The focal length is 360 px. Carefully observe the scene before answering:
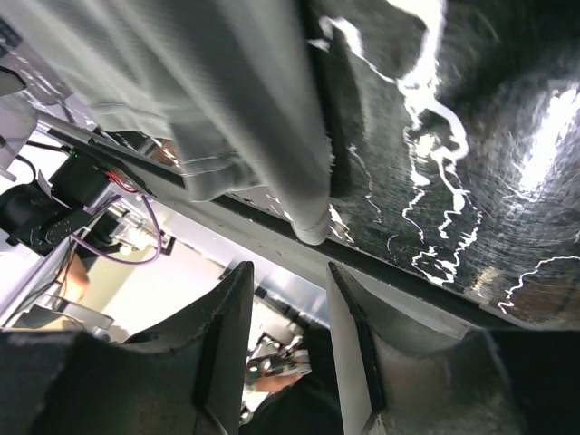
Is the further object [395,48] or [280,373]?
[280,373]

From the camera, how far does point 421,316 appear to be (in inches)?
11.11

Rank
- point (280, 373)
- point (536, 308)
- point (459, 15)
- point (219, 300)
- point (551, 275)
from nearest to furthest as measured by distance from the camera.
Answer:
1. point (459, 15)
2. point (219, 300)
3. point (551, 275)
4. point (536, 308)
5. point (280, 373)

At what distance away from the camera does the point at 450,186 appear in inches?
4.82

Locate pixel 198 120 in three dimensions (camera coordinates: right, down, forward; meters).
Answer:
(-0.043, -0.046, 0.159)

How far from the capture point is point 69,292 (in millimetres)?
864

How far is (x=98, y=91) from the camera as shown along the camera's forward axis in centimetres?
22.3

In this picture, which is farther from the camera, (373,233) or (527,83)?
(373,233)

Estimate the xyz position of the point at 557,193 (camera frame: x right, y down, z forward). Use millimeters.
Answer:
(74, -8, 98)

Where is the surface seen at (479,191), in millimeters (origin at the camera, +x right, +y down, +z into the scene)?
(61, -10, 116)

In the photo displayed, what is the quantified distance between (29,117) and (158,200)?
0.186 metres

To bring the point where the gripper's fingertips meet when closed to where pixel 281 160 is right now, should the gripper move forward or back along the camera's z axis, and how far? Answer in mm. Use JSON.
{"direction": "back", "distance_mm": 24}

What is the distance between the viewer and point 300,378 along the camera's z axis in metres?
0.924

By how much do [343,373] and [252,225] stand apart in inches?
9.45

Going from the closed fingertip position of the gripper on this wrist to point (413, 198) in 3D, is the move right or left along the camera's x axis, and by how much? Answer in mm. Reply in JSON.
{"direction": "right", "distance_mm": 50}

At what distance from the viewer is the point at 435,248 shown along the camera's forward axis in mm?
170

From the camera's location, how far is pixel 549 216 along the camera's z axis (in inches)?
4.24

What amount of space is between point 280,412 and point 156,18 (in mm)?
946

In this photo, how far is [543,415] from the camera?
2.9 centimetres

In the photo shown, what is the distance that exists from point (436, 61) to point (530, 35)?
0.066ft

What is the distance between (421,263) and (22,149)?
515 millimetres

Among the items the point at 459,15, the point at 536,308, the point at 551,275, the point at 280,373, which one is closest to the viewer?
the point at 459,15

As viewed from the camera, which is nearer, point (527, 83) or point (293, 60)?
point (527, 83)

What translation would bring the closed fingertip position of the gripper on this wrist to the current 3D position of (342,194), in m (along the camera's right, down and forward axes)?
(0.026, -0.033, 0.027)

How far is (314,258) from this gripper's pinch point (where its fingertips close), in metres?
0.166

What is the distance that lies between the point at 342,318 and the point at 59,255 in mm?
935

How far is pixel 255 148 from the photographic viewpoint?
117 millimetres
